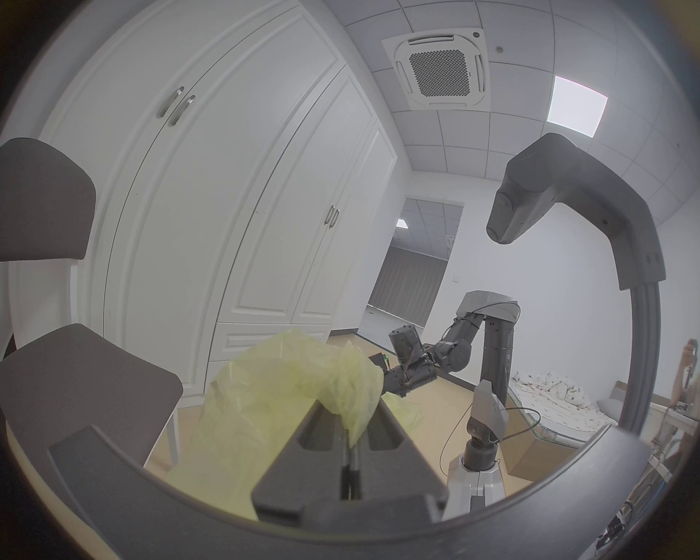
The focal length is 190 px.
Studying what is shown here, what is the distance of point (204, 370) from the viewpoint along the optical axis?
0.612 m

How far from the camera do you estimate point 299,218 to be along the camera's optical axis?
79.9 cm

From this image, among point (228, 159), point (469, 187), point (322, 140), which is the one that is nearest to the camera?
point (228, 159)

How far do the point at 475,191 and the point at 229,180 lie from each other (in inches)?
120.43

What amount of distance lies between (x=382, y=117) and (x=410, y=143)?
70.3 centimetres

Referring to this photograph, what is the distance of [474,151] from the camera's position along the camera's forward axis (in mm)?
1874

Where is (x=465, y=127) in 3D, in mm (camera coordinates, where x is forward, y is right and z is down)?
(1592, 1336, -1794)

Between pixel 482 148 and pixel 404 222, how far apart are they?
3326 millimetres

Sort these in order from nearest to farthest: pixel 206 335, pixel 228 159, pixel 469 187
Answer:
1. pixel 228 159
2. pixel 206 335
3. pixel 469 187

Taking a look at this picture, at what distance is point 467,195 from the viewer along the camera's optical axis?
2.379 metres

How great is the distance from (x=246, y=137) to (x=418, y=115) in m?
2.283

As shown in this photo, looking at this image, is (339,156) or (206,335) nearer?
(206,335)

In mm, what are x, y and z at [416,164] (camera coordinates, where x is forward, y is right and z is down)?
(2711, 1093, -1929)

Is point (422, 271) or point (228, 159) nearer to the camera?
point (228, 159)

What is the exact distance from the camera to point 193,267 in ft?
1.649

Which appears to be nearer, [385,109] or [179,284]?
[179,284]

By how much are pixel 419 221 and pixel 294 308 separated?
4.580 m

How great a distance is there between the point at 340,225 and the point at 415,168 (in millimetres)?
2688

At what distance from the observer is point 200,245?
50.1cm

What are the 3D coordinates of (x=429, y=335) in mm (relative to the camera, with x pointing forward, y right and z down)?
(2353, 1058, 717)

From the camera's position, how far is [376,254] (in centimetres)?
280.4

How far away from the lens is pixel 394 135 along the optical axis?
210.8 centimetres

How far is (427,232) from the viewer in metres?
5.036
